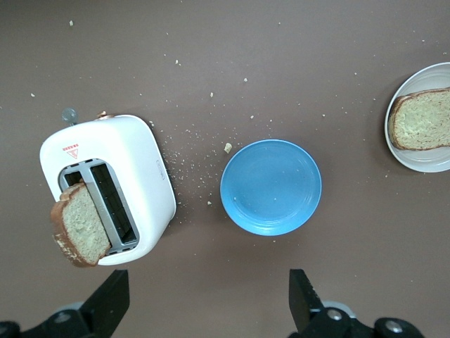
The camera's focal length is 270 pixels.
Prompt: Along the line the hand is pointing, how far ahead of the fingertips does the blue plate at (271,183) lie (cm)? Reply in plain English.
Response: Only counting the approach direction, the blue plate at (271,183) is forward of the fingertip plane by 38.6 centimetres.

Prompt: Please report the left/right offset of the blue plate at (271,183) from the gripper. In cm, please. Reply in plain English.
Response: Relative to the jaws, the side-to-side position of the blue plate at (271,183) is 9.7 centimetres to the right.

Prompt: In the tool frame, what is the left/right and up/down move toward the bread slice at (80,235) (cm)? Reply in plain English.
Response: The alignment correction needed for the bread slice at (80,235) in the gripper frame is 18.5 centimetres to the left and 3.9 centimetres down.

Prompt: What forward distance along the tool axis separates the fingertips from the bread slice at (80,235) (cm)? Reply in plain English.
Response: The bread slice at (80,235) lies ahead of the gripper tips, along the gripper axis, by 19.3 centimetres.

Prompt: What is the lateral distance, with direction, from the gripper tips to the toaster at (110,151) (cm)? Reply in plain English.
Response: The left/right displacement of the toaster at (110,151) relative to the tool tip is 15.5 centimetres to the left.

